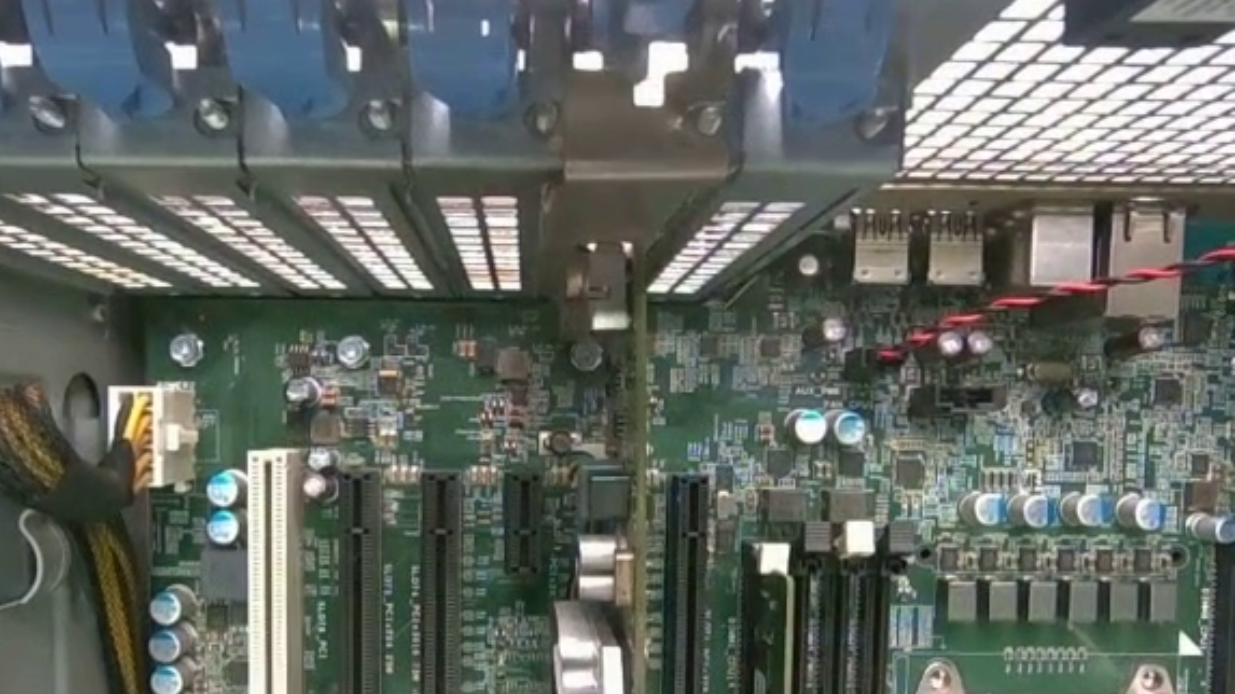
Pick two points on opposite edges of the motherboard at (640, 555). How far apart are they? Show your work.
True size ~ 27.7 cm
Endpoints: (151, 519), (1215, 599)
Size in the image = sqrt((1215 - 151)**2 + (599 - 519)**2) = 1067 px
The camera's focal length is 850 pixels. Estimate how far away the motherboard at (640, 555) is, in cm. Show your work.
Depth = focal length * true size / size in the image = 850 * 27.7 / 1067 = 22.1 cm
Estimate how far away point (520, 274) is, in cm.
18.1
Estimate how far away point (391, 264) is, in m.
0.171
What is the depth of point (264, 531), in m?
0.204
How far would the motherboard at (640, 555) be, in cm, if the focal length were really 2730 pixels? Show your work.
Depth = focal length * true size / size in the image = 2730 * 27.7 / 1067 = 70.9 cm
